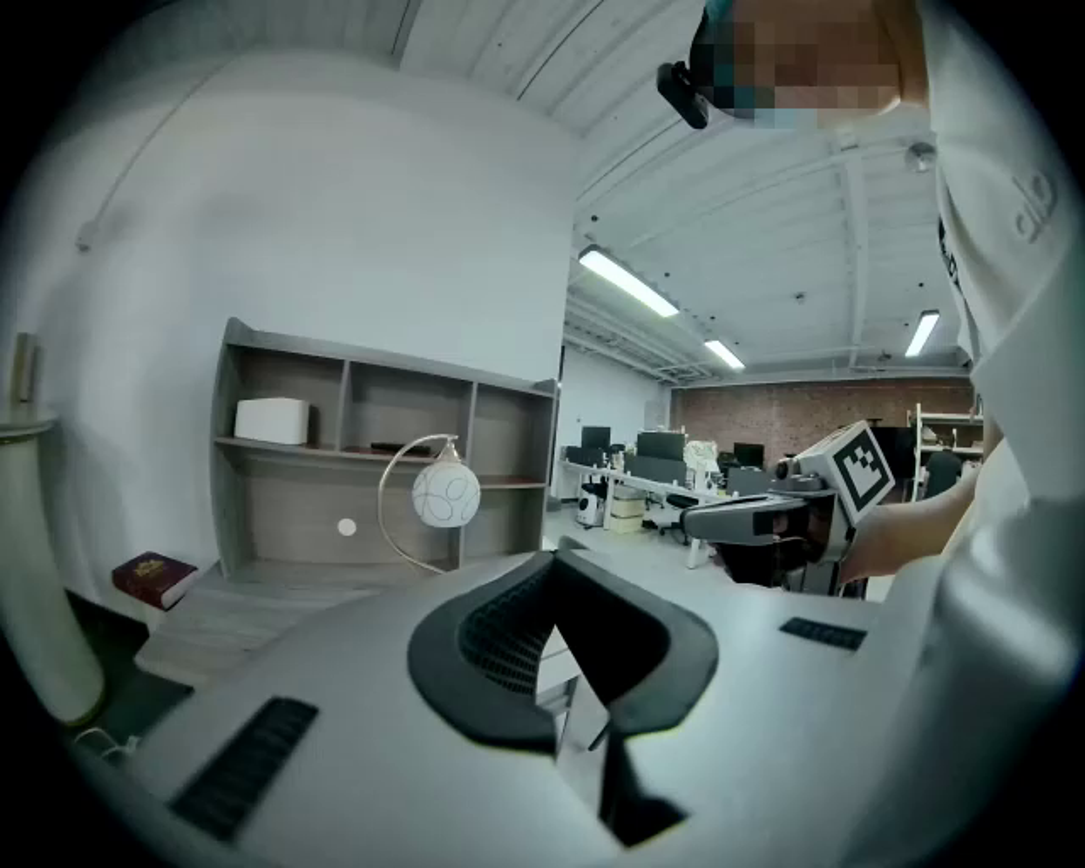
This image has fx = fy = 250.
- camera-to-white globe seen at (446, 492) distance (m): 0.448
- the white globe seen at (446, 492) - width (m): 0.126
